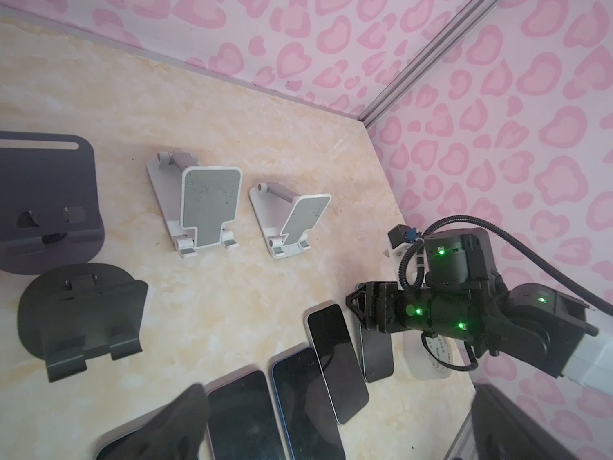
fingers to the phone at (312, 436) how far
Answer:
11.9 inches
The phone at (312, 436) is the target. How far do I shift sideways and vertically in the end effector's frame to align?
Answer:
1.3 inches left, then 10.5 inches down
